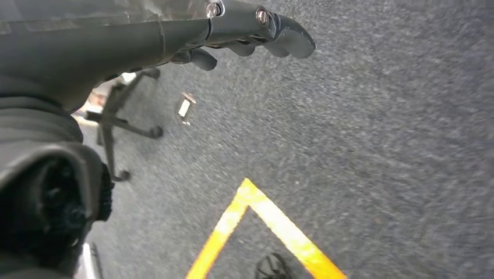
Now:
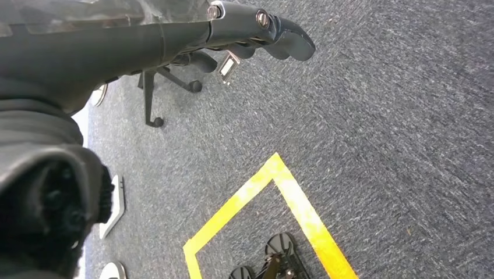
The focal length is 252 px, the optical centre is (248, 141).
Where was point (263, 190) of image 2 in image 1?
[242, 217]
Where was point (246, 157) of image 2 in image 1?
[219, 189]
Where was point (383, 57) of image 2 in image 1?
[318, 74]
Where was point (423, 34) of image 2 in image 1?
[344, 50]
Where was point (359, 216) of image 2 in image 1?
[333, 218]
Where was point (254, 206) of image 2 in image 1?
[237, 236]
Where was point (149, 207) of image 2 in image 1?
[128, 268]
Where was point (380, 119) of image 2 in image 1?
[329, 127]
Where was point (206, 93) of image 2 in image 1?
[168, 136]
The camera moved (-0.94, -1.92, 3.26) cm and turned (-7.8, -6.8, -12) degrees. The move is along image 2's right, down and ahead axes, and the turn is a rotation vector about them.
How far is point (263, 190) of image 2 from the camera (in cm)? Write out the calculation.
Same point in image 1: (242, 217)
Lens distortion: small
With the camera's turn undone = (242, 217) rotated by (7.8, 6.8, 12) degrees = (260, 181)
Shift in y = 181 - 190 = -9 px, too small to triangulate
Estimated depth ≈ 76.7 cm
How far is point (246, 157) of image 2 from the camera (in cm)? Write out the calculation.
Same point in image 1: (219, 189)
Lens distortion: small
With the camera's turn undone = (219, 189) rotated by (7.8, 6.8, 12) degrees = (243, 150)
Shift in y = 150 - 157 = -7 px, too small to triangulate
Estimated depth ≈ 83.7 cm
